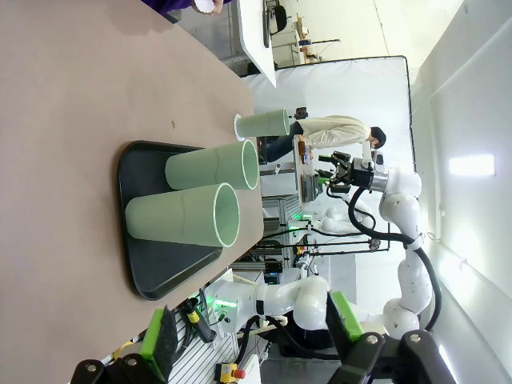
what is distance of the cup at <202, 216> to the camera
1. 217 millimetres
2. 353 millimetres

2. 353 millimetres

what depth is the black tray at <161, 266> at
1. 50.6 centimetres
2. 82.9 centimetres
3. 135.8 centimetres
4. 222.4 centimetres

1. 50.6 centimetres

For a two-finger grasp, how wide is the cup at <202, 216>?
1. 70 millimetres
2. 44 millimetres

1. 70 millimetres

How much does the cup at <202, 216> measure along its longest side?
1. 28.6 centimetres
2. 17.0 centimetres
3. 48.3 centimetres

2. 17.0 centimetres

